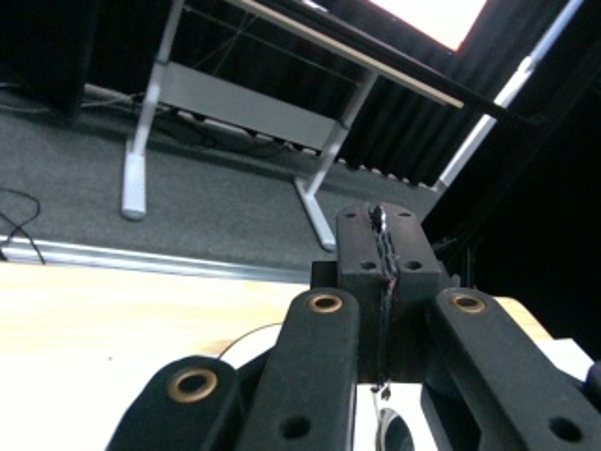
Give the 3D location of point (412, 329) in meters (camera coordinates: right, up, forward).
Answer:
(0.023, -0.021, 0.082)

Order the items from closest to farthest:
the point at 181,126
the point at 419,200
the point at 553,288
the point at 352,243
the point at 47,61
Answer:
the point at 352,243, the point at 553,288, the point at 47,61, the point at 181,126, the point at 419,200

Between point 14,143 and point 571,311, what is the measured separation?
5.989ft

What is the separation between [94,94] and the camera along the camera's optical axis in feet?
5.661

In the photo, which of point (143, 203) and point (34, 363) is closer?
point (34, 363)

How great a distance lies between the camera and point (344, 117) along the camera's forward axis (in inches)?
66.90

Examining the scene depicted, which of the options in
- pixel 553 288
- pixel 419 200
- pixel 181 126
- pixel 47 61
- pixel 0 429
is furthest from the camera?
pixel 419 200

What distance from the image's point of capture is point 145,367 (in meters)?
0.272

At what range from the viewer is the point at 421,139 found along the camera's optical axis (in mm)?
2489

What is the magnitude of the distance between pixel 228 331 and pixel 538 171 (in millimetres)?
1332

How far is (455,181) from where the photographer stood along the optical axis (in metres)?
1.504

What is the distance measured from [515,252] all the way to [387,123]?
1212 mm

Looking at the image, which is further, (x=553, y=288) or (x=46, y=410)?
(x=553, y=288)

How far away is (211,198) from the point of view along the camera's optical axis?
5.251 ft

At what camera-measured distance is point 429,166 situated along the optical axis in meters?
2.657

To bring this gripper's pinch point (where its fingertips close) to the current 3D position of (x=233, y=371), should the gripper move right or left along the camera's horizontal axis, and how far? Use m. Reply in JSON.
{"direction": "left", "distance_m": 0.029}

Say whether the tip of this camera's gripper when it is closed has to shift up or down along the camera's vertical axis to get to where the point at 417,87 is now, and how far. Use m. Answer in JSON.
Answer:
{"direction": "up", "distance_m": 0.441}

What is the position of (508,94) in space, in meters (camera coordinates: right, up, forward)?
(1.288, 0.811, 2.419)

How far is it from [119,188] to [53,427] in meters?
1.312

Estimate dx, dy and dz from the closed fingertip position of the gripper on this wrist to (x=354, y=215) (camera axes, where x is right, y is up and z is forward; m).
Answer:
(-0.004, 0.011, 0.002)

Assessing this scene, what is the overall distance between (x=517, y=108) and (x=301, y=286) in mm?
1269

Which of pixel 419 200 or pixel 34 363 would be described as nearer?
pixel 34 363

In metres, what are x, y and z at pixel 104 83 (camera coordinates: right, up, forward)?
(-0.794, 0.579, 1.726)

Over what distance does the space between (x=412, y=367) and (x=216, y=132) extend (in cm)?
204.4

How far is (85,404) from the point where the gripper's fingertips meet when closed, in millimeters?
206

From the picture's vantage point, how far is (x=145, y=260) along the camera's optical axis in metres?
1.213

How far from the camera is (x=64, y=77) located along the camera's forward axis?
1.331 metres
